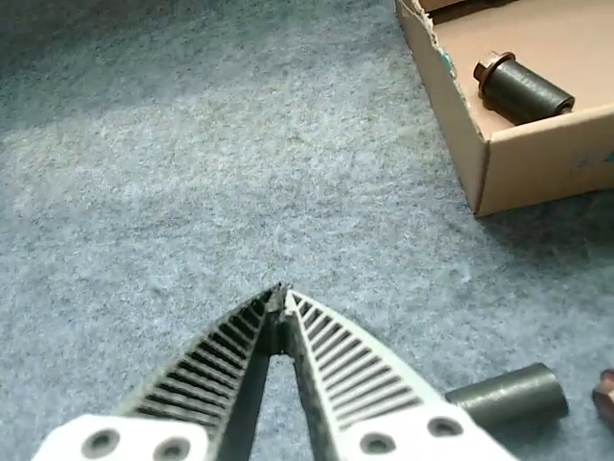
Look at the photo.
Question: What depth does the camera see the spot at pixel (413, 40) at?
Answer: 8.8 in

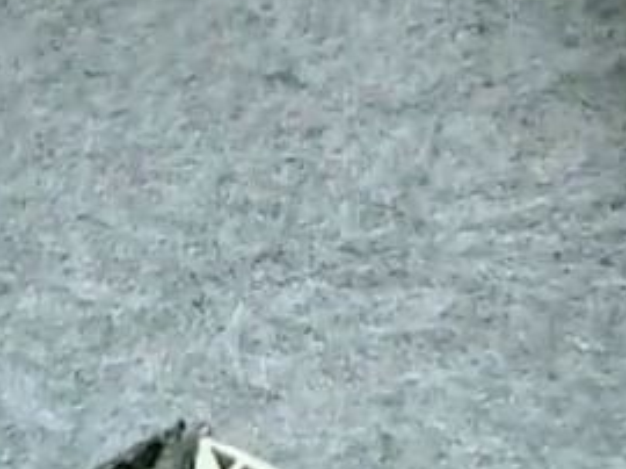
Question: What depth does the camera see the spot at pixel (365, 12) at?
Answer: 9.0 in

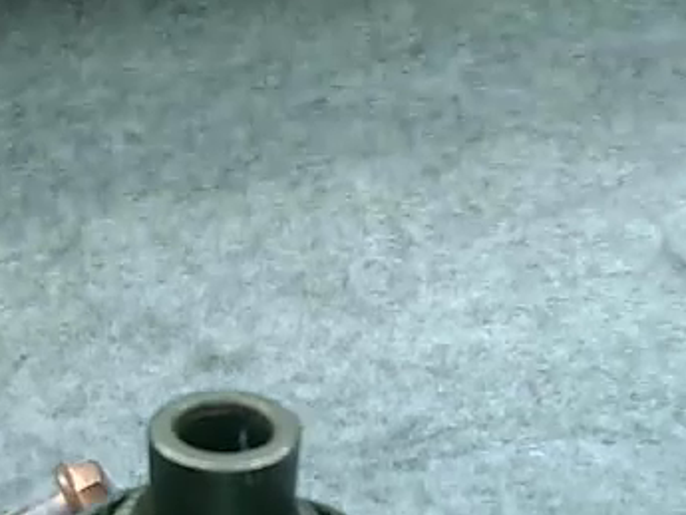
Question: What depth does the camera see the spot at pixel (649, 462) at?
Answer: 8.4 in

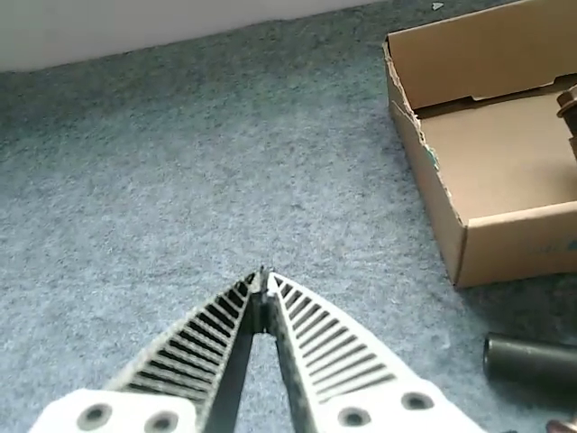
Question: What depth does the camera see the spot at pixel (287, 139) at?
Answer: 11.8 in

